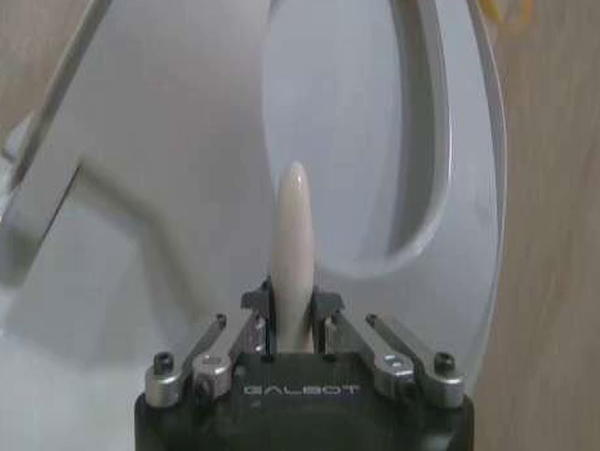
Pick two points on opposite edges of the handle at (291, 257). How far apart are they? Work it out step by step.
Actual size ≈ 2.0 cm
Opposite edges: (271, 257), (314, 257)
Apparent size = 314 - 271 = 43 px
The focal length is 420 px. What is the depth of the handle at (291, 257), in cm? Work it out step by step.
Depth = focal length × actual size / apparent size = 420 × 2.0 / 43 = 19.5 cm
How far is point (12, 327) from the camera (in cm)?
25.1
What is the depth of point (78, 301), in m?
0.272
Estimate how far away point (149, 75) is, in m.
0.273
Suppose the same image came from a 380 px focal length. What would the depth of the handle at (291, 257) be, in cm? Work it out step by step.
Depth = focal length × actual size / apparent size = 380 × 2.0 / 43 = 17.7 cm
